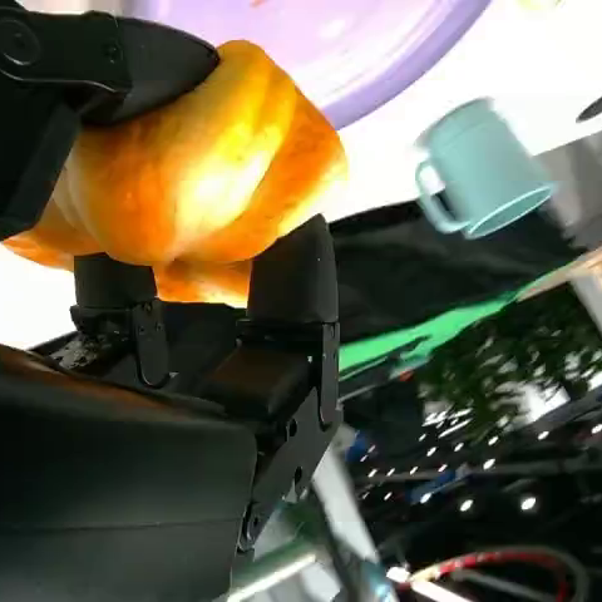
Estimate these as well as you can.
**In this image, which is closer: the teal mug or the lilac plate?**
lilac plate

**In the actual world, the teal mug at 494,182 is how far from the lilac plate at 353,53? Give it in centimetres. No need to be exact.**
18

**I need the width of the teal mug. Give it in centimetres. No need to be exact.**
9

